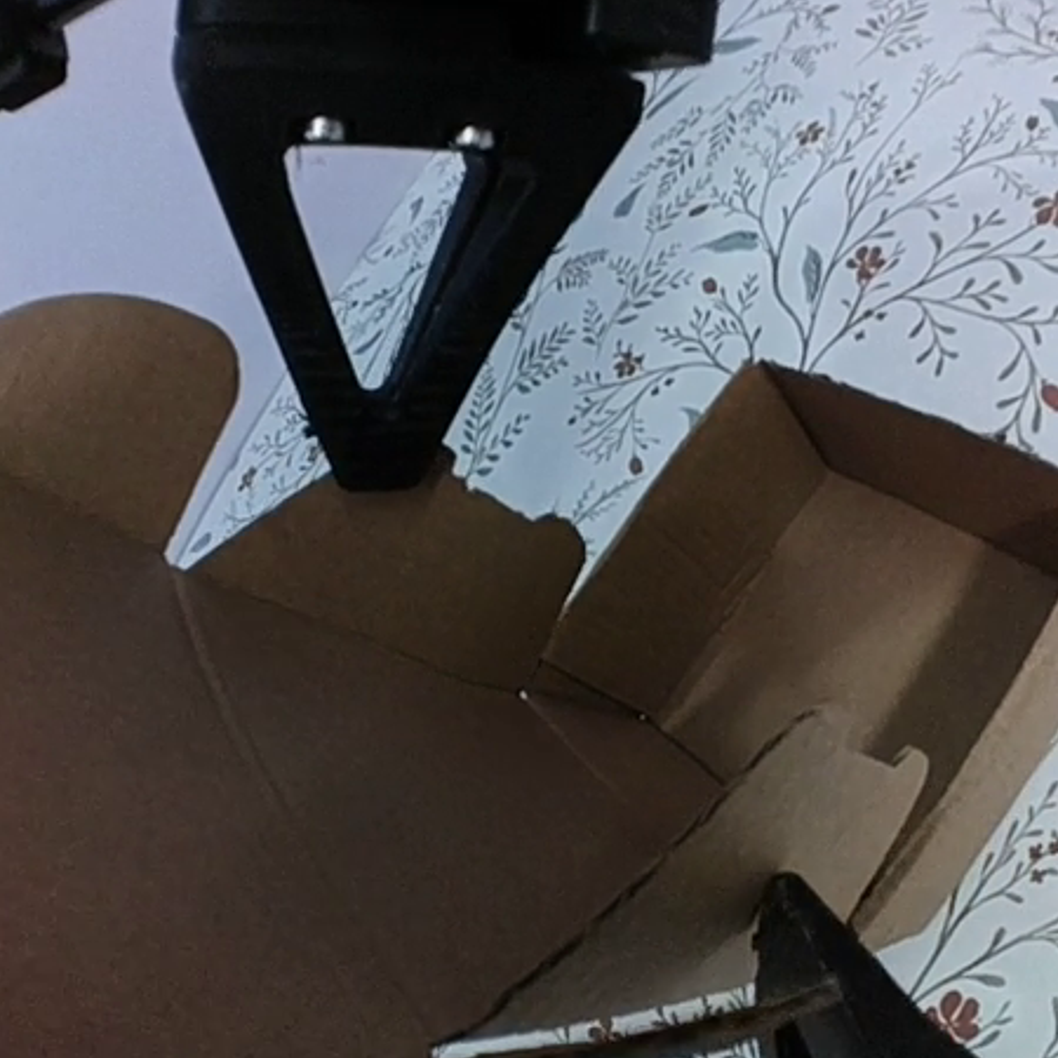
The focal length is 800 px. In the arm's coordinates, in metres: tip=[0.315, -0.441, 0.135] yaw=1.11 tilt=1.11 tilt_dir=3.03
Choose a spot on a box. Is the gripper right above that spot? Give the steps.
Box: at (320, 805)
Going straight down, the gripper lands at: (853, 923)
Gap right in the image ≈ -0.020 m
Gap up in the image ≈ 0.013 m
Image right, in the arm's axes = (cos(yaw), sin(yaw)) = (cos(1.11), sin(1.11)) = (0.445, 0.896)
Image up, in the arm's axes = (-sin(yaw), cos(yaw)) = (-0.896, 0.445)
Move = gap right × image right + gap up × image up = -0.020 × (0.445, 0.896) + 0.013 × (-0.896, 0.445) = (-0.021, -0.012) m
New position = tip + move = (0.315, -0.441) + (-0.021, -0.012) = (0.294, -0.453) m
Length of the move = √((-0.021)² + (-0.012)²) = 0.024 m
Lined up (within 0.02 m)? 0.024 ≥ 0.02, so no
